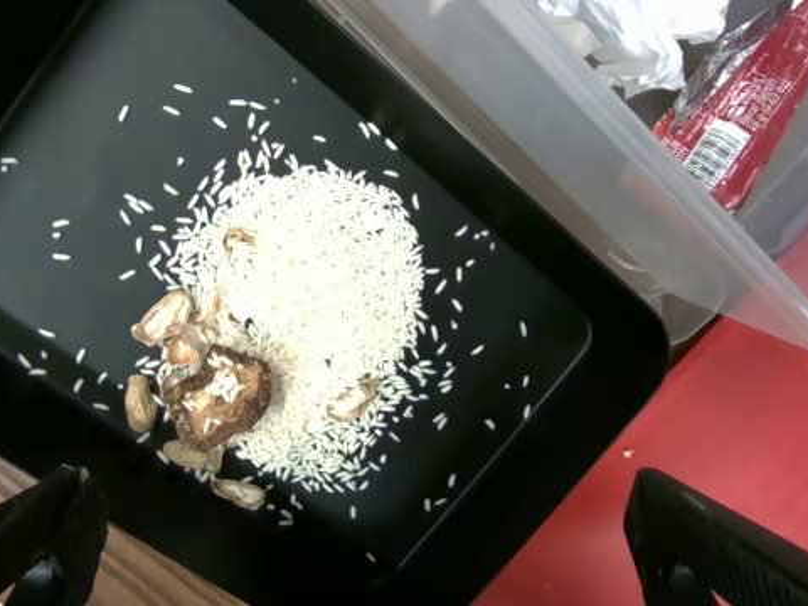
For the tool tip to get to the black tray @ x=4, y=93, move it 13.2 cm to the left, 5.5 cm up and 14.0 cm forward.
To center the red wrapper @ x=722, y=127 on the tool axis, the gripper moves 14.6 cm to the right and 4.1 cm up.
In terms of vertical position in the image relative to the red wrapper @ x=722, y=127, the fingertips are further down.
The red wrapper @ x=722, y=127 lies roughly 21.9 cm from the fingertips.
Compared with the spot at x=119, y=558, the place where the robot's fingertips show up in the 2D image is higher.
